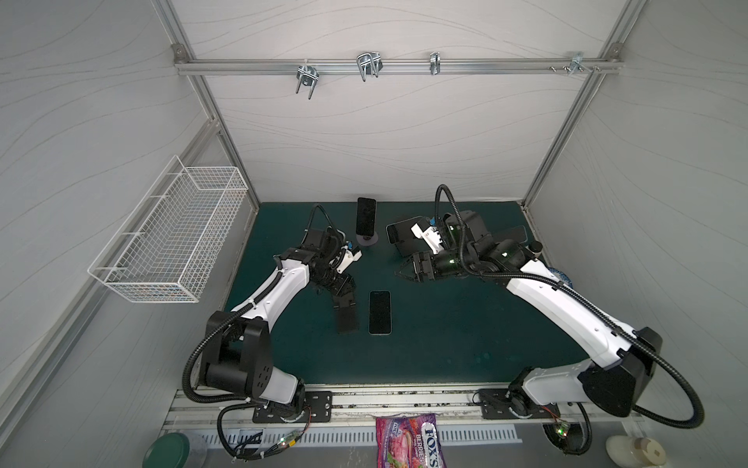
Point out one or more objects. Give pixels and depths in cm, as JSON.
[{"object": "front phone black landscape", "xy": [380, 303], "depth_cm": 93.7}, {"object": "far right landscape phone", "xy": [518, 234], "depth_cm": 93.9}, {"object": "back upright black phone", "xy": [365, 223], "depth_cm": 106.7}]
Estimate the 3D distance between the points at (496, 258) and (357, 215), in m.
0.617
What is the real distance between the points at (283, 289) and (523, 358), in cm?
72.0
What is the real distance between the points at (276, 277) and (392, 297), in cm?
48.8
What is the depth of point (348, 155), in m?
1.088
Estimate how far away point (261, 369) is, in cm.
44.6
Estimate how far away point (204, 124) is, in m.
0.916
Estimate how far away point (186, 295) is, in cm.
58.2
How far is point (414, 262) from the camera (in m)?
0.624
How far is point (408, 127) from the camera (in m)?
1.014
